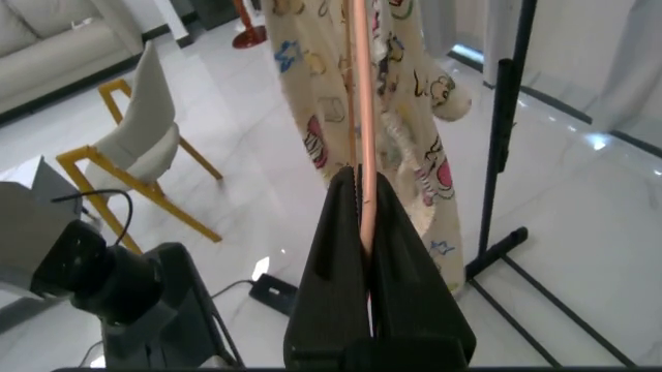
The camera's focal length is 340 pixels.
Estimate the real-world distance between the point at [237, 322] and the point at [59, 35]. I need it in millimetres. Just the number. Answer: 3348
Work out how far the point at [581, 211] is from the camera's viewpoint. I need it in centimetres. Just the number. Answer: 115.2
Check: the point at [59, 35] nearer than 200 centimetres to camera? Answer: No.
